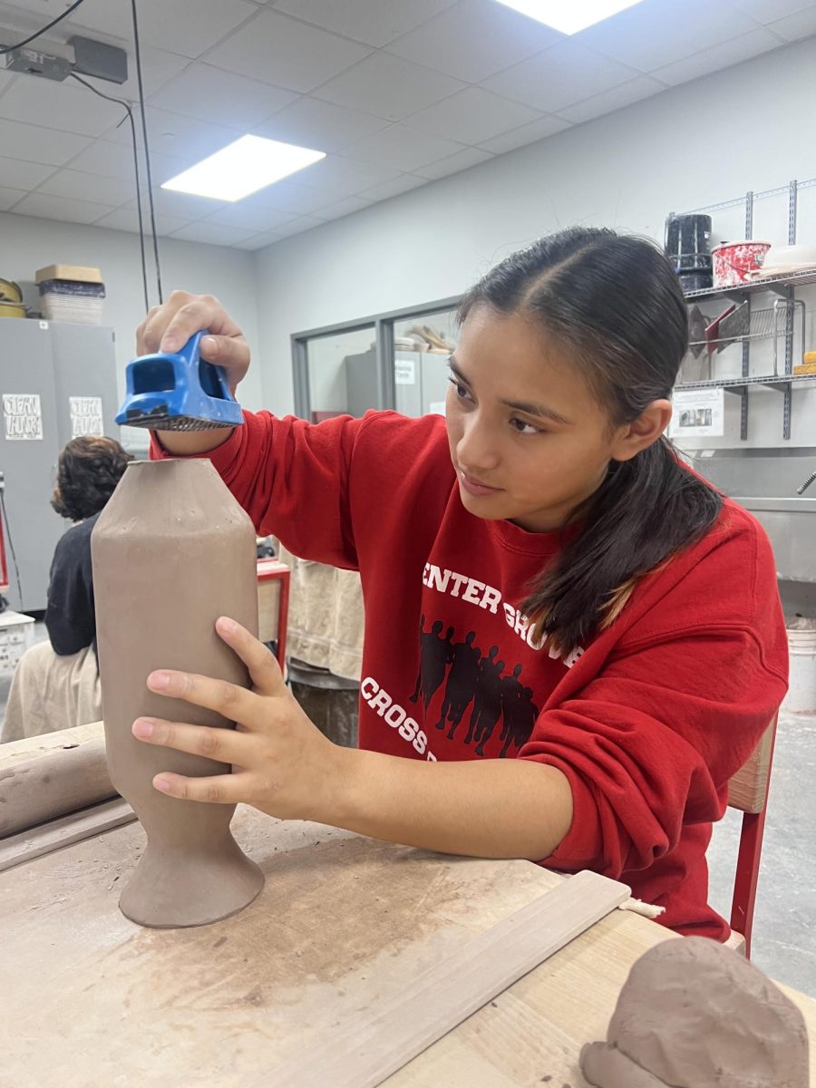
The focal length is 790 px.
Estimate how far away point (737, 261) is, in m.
3.150
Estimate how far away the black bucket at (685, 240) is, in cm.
334.8
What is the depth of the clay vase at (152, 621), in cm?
60.4
